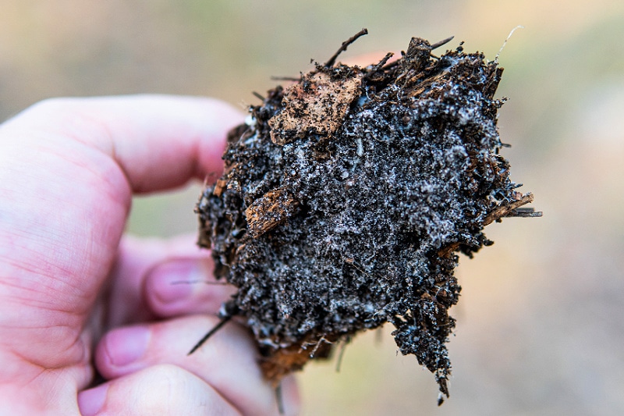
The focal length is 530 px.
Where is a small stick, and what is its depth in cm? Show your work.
Location: (210, 333)
Endpoints: (186, 354), (230, 314)
Apparent size = √((230 − 186)² + (354 − 314)²) = 59 px
Physical size ≈ 1.7 cm
Depth = focal length × physical size / apparent size = 530 × 1.7 / 59 = 15.3 cm
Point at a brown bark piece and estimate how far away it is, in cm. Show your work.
Location: (313, 107)
Endpoints: (271, 135), (362, 76)
Apparent size = √((362 − 271)² + (135 − 76)²) = 108 px
Physical size ≈ 2.4 cm
Depth = focal length × physical size / apparent size = 530 × 2.4 / 108 = 11.8 cm
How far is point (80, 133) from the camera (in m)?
0.14
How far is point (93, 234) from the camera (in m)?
0.14
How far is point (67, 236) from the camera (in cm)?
12.9
